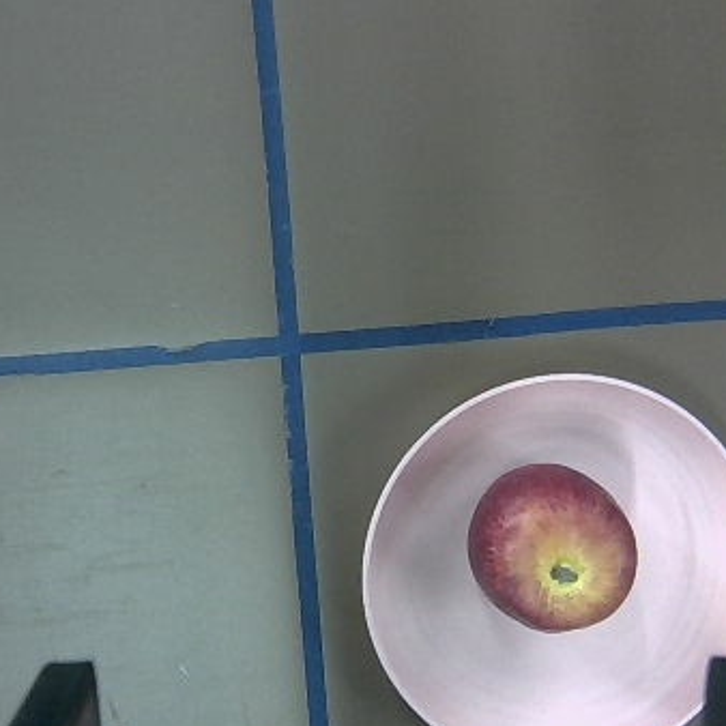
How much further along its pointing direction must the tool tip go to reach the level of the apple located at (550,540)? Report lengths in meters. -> 0.270 m
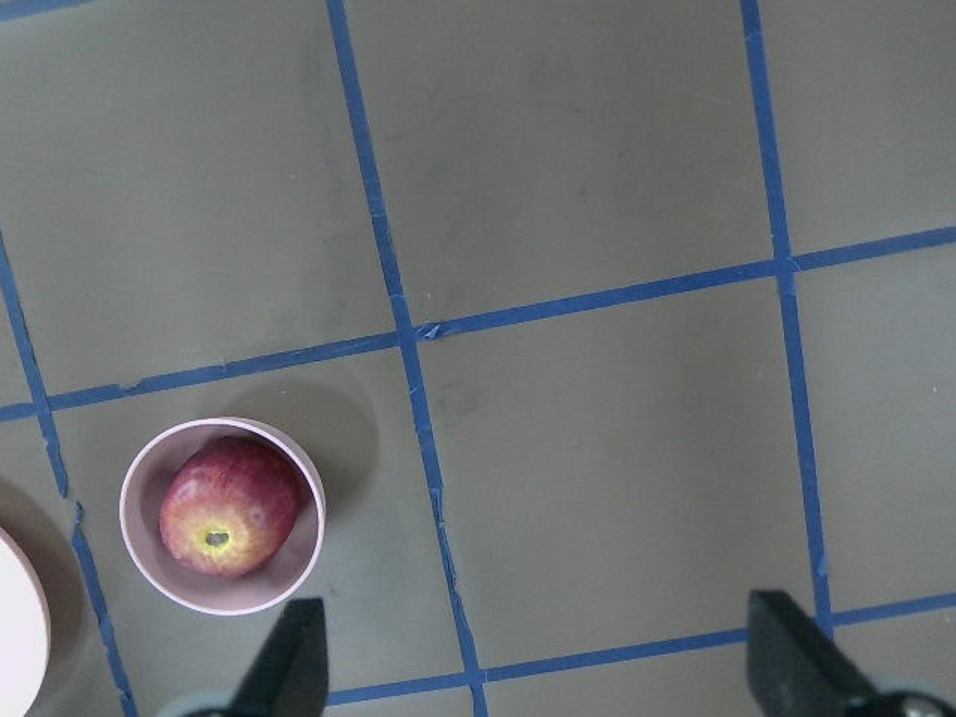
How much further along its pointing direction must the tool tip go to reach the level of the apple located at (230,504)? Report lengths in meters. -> 0.215 m
